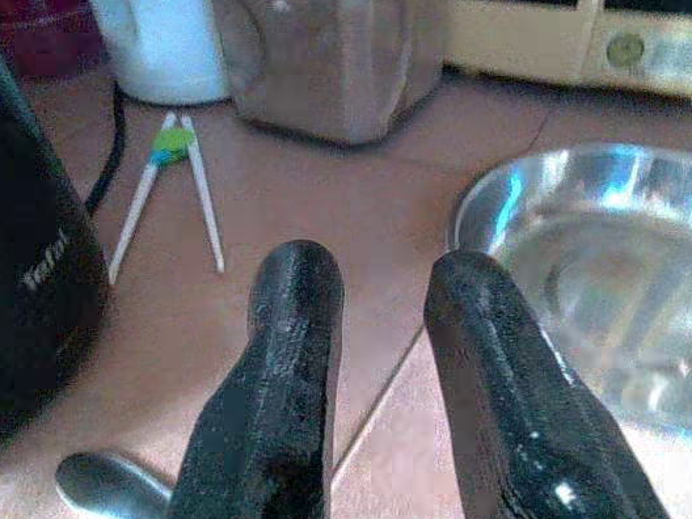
Q1. Which is the closer of the two, the point at <66, 515> or the point at <112, 359>?
A1. point at <66, 515>

Q2. What is the depth value of the point at <565, 89> in cm? Leave out the unit.
A2. 35.2

Q3. The point at <127, 85> — depth in cm? Leave out the unit.
A3. 36.0

Q4. checking depth order, the point at <49, 328> or the point at <435, 7> nearer the camera?
A4. point at <49, 328>

Q5. How much distance separates the camera from the point at <287, 133> in cm? Leave out the unit.
A5. 33.0

Q6. How far from the point at <435, 7> is the point at <112, 359> in cm? Leave out the unit.
A6. 25.2

